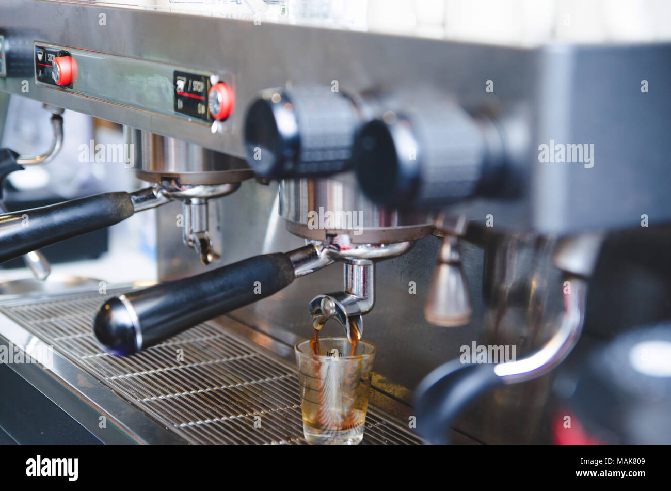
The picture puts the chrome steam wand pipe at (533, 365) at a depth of 58 cm.
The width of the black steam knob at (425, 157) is 4 cm.
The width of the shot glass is 4 cm.
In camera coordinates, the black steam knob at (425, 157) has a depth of 46 cm.
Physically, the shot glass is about 7 cm in length.
